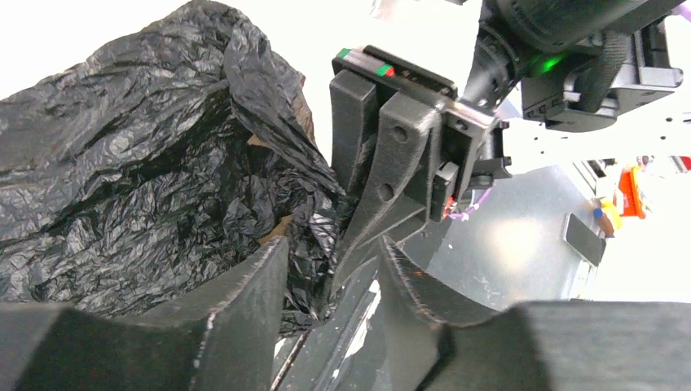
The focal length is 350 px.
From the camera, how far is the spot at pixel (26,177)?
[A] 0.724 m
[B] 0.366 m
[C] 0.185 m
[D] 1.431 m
[C] 0.185 m
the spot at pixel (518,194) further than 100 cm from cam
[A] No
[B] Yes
[A] No
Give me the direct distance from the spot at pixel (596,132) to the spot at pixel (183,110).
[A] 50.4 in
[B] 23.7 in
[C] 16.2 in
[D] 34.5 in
[C] 16.2 in
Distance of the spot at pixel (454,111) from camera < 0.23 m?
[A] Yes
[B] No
[A] Yes
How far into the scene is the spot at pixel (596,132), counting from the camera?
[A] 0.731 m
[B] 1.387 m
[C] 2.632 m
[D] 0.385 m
[D] 0.385 m
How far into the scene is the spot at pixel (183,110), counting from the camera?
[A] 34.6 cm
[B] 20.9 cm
[B] 20.9 cm
